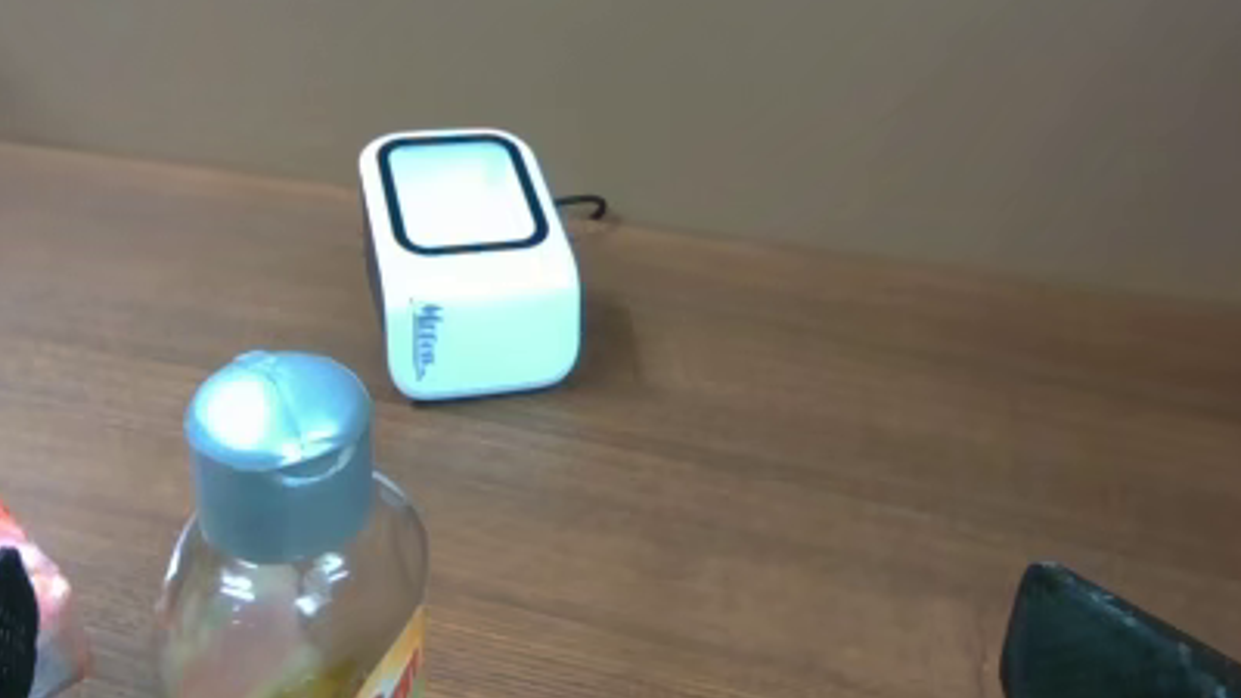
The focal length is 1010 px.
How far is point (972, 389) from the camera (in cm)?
48.7
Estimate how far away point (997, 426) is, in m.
0.458
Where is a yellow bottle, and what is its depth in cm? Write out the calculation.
Position in the image: (293, 684)
Opposite edges: (167, 575), (421, 583)
Span in the image = sqrt((421 - 167)^2 + (583 - 575)^2) = 254 px
Actual span: about 4.7 cm
Depth = focal length * actual span / span in the image = 1010 * 4.7 / 254 = 18.7 cm
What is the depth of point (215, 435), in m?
0.164
